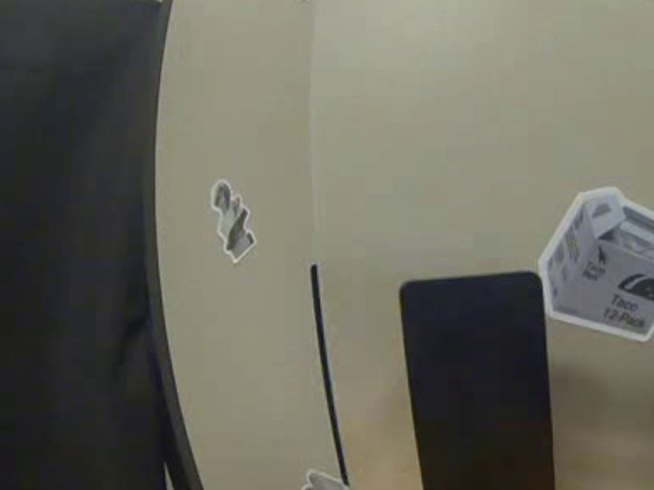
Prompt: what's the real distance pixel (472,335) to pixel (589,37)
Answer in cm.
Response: Roughly 10.4 centimetres.

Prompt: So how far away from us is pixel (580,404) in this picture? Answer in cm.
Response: Roughly 13.7 centimetres.

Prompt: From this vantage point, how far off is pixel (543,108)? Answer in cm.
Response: Roughly 14.4 centimetres.

